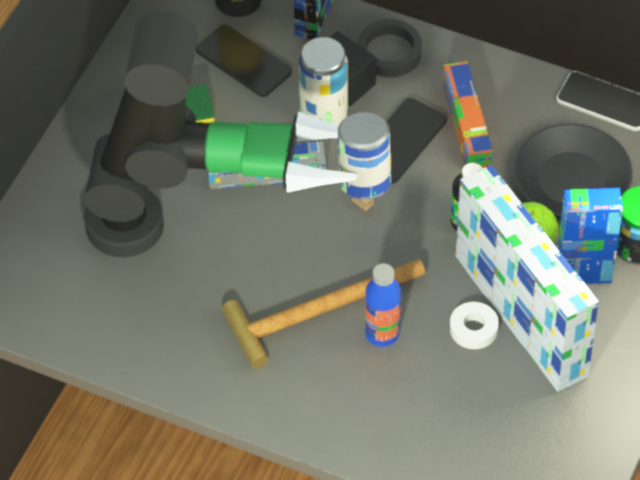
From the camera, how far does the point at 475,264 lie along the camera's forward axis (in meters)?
3.943

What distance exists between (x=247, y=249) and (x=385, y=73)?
0.395 m

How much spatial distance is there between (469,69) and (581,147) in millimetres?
214

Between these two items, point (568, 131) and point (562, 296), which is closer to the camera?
point (562, 296)

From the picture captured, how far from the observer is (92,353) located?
3908 millimetres

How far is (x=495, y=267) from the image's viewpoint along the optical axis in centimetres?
387.4

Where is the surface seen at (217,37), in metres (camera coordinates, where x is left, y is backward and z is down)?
(0.163, -4.252, -0.321)

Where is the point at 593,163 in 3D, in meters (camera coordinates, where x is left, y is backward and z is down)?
(-0.419, -4.103, -0.117)

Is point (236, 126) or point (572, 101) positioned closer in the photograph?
point (236, 126)

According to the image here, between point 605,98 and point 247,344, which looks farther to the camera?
point 605,98

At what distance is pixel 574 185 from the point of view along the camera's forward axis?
4.078 meters

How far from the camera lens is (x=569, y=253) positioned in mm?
3910

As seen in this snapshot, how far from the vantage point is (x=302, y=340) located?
154.30 inches

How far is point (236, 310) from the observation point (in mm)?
3919

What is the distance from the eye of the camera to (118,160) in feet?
12.657

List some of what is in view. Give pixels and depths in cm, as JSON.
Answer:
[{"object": "phone", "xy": [244, 60], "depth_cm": 422.3}, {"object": "box", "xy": [467, 114], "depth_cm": 410.8}]

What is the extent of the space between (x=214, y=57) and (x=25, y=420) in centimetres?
73.6

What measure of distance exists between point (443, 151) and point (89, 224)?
55.9 cm
